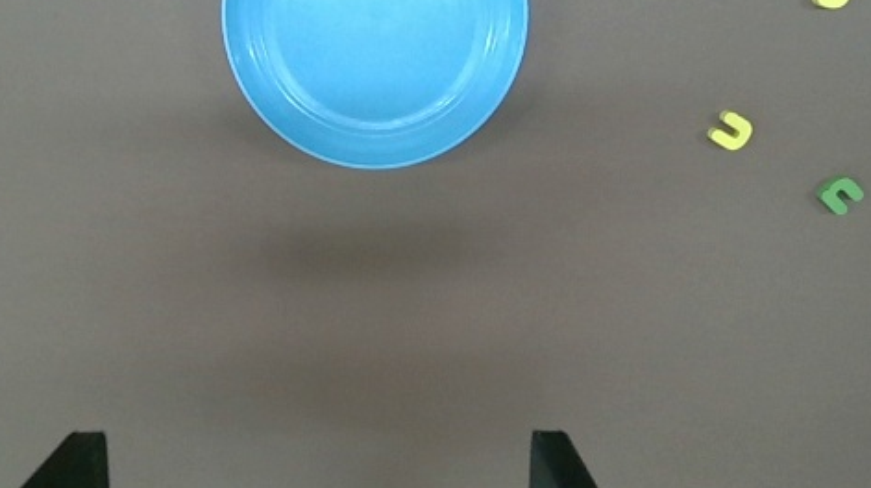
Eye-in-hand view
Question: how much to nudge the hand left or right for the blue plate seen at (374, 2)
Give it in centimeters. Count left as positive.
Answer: -1.5

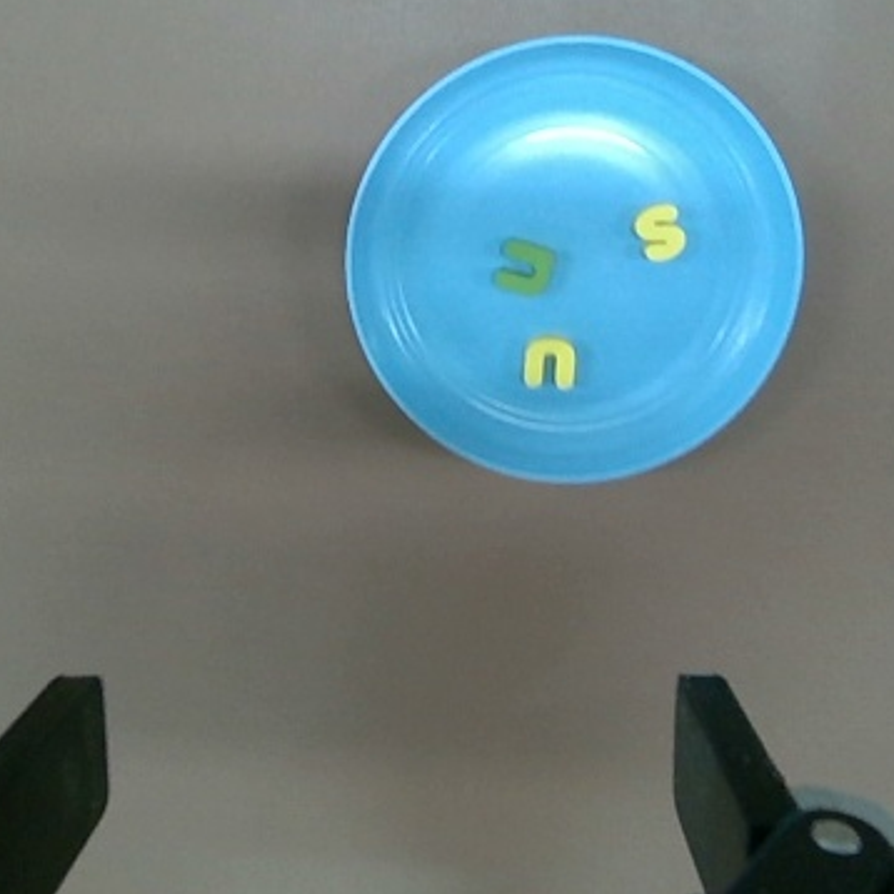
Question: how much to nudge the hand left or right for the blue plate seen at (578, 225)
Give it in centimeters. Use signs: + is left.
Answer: -6.5

